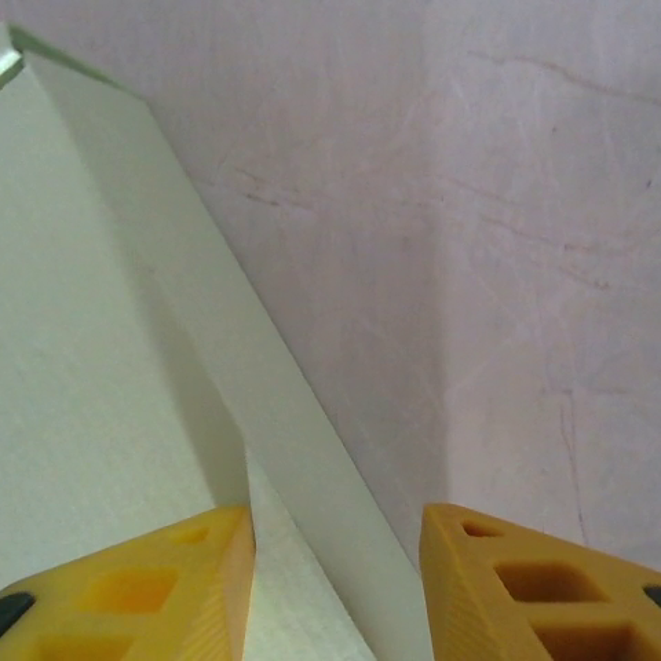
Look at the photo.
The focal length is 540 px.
Relative to the hand, does the box at pixel (x=32, y=346) fall on the left or right? Reply in plain English.
=> Confirmed: left.
How far does the camera sit from the box at pixel (x=32, y=346)? Reply in plain English.
=> About 99 mm.
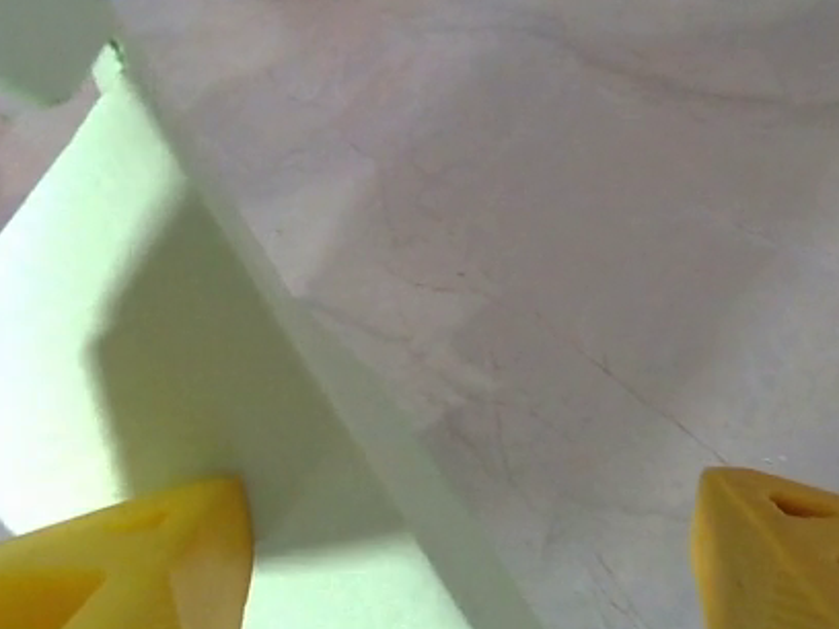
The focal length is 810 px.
Relative to the hand, does the box at pixel (x=321, y=397) fall on the left or right? Reply in plain English.
=> Confirmed: left.
How far does the camera sit from the box at pixel (x=321, y=397)? Reply in plain English.
=> About 89 mm.
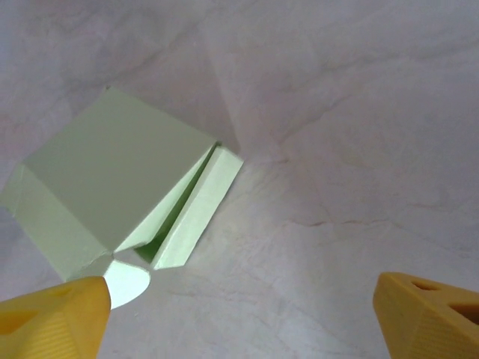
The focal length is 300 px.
Relative to the hand, does the box at pixel (x=112, y=172) fall on the left or right? Reply in plain English.
=> Confirmed: left.
How far does the camera sit from the box at pixel (x=112, y=172)? Reply in plain English.
=> About 218 mm.
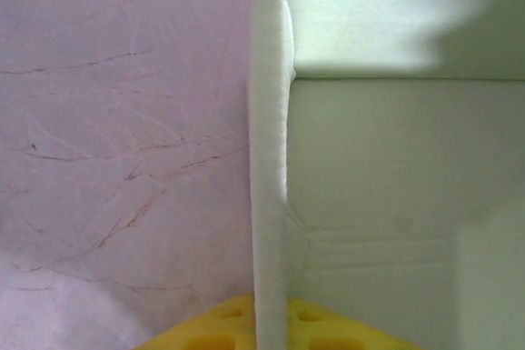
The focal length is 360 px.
Relative to the hand, does the paper box at pixel (x=375, y=191) fall on the left or right? Reply in plain English.
=> Confirmed: right.
How far does the camera sit from the paper box at pixel (x=375, y=191)? Reply in plain English.
=> About 102 mm.
